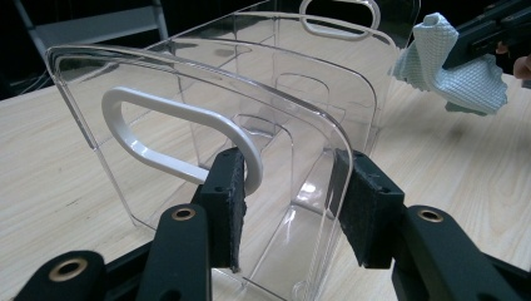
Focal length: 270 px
What is the distance between the camera and pixel (510, 132)?
31.6 centimetres
How far from the camera would you say pixel (327, 282) is?
18.4 centimetres
Depth reading at pixel (229, 166)?
8.5 centimetres
Work out how far pixel (327, 282) is from pixel (32, 70).
223.3 centimetres
